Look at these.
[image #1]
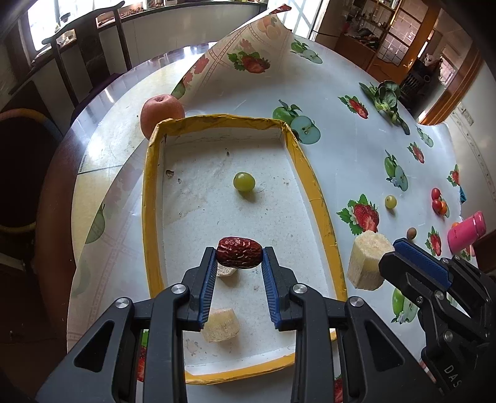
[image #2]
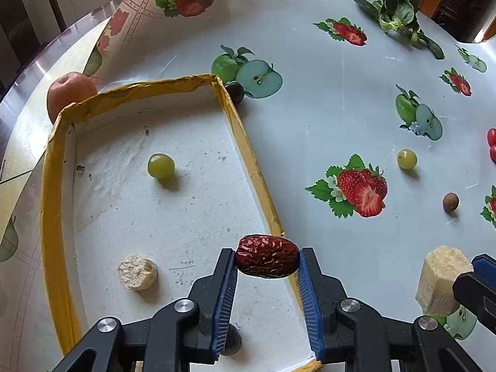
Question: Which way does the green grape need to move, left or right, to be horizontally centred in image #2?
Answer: right

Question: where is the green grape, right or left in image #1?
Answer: right

